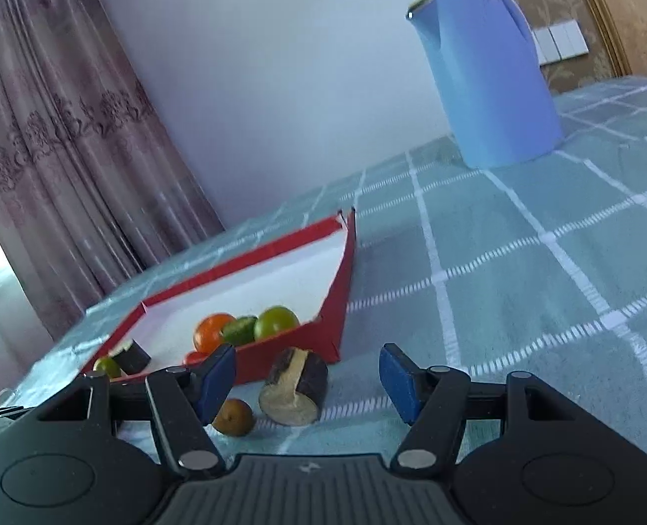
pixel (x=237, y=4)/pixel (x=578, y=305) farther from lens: Pixel (x=237, y=4)
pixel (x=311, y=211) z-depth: 60.9cm
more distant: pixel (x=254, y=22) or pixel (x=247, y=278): Pixel (x=254, y=22)
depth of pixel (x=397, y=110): 105.5cm
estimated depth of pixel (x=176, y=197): 147.2cm
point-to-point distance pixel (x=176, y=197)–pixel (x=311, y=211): 106.8cm
